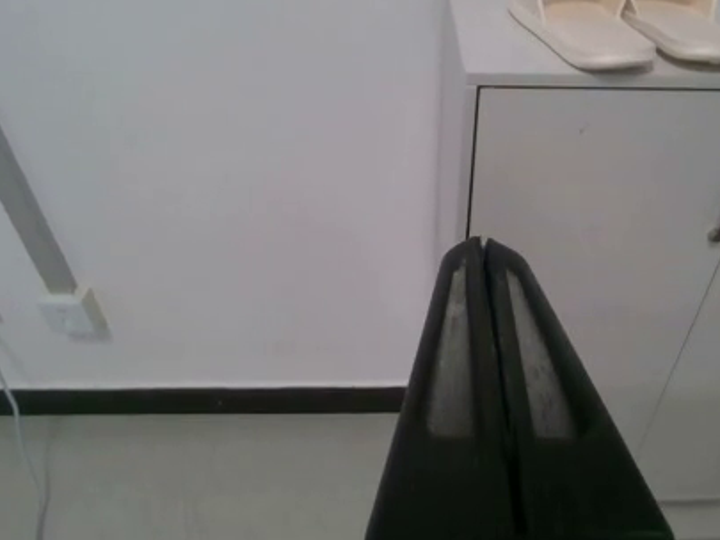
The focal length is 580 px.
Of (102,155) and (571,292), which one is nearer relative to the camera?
(571,292)

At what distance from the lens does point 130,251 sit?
0.942 metres

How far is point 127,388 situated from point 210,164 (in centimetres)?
53.4

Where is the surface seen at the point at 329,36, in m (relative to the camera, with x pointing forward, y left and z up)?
(0.726, 0.036, 0.288)

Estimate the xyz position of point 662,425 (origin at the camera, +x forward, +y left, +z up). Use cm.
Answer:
(71.6, -40.0, -20.7)

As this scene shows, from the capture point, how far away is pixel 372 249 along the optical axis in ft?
2.997

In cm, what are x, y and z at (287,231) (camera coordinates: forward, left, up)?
(90.2, 10.9, 5.8)

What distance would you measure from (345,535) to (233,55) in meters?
0.771

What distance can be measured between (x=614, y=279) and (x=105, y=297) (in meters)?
0.807

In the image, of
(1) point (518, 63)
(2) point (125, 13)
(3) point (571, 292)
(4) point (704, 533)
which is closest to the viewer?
(1) point (518, 63)

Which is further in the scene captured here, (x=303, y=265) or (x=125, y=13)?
(x=303, y=265)

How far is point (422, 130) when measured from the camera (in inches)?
30.98

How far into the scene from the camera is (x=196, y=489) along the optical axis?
1.061 meters

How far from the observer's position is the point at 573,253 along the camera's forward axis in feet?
1.771

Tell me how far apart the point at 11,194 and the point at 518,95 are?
0.746m

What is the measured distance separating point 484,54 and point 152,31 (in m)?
0.461

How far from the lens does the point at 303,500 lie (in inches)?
40.72

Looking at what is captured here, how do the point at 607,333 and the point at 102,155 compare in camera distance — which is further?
the point at 102,155

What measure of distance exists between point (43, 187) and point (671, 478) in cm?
100.6

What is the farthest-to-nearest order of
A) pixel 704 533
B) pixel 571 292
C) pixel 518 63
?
pixel 704 533
pixel 571 292
pixel 518 63

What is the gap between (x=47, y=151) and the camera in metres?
0.845

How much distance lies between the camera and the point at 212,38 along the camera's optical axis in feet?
2.420

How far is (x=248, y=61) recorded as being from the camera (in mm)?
750
